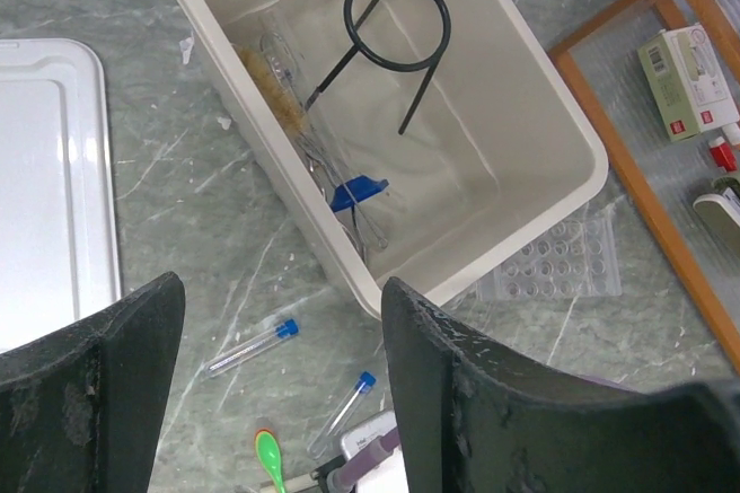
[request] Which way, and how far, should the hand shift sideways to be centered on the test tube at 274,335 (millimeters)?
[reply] left: 18 millimeters
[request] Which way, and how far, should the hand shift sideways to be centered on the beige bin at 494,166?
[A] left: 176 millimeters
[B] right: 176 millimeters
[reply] [B]
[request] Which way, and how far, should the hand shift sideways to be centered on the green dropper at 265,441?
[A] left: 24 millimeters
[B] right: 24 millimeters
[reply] [A]
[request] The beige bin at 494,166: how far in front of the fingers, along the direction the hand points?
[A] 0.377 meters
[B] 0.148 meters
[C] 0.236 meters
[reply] [C]
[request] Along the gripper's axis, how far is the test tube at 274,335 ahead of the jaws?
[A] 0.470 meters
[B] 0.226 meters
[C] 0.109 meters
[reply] [C]
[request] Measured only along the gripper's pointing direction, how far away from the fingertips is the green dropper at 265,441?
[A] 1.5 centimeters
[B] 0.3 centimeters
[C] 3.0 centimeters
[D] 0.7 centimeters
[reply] [C]
